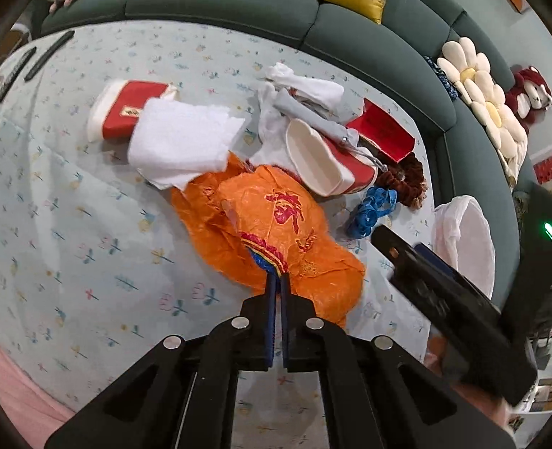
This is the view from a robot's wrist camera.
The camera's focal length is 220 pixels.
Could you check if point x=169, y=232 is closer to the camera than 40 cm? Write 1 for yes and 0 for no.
1
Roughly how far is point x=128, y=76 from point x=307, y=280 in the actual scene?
328 mm.
